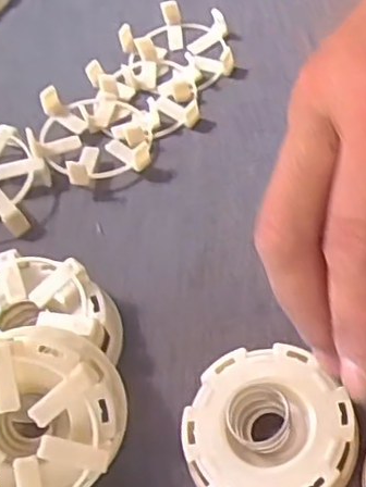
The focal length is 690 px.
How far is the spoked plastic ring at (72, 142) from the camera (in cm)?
35.1
